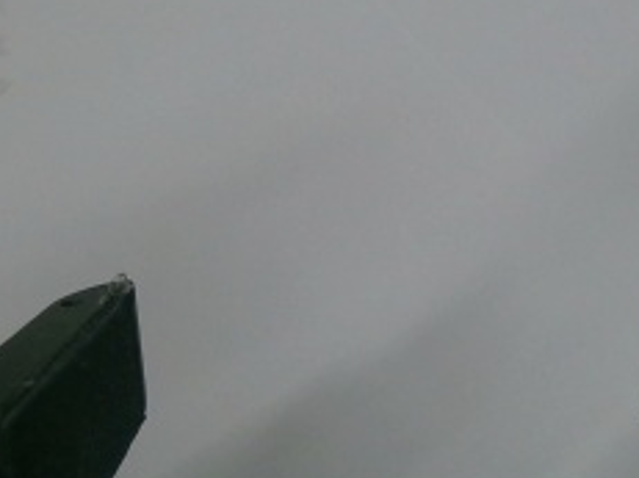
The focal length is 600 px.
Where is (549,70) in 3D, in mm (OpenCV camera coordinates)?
(78, -57, 205)

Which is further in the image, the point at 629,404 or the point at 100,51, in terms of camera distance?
the point at 100,51

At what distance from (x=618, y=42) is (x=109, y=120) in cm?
17.6

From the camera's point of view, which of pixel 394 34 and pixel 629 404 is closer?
pixel 629 404

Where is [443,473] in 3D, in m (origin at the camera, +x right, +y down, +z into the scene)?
(0.028, 0.052, 0.129)

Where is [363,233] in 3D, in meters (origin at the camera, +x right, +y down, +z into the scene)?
(0.012, -0.001, 0.168)

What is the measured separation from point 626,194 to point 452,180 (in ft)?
0.167

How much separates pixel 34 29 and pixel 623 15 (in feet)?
0.699

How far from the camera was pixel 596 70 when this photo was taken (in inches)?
8.08

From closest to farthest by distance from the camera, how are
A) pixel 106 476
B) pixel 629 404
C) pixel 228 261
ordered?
pixel 106 476
pixel 629 404
pixel 228 261

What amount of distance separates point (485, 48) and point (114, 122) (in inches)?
5.02

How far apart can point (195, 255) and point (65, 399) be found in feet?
0.297

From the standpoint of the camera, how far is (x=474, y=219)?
6.67 inches

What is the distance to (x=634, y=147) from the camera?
185 millimetres

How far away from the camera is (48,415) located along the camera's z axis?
0.234 ft

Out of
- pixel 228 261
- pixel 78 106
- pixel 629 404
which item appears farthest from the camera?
pixel 78 106

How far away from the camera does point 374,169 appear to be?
181mm

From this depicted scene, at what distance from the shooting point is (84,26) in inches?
8.66

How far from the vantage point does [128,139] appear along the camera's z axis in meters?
0.189

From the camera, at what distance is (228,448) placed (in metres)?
0.134

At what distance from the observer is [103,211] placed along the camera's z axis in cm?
17.3

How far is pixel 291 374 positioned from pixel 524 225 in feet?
0.256

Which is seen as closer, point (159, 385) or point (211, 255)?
point (159, 385)
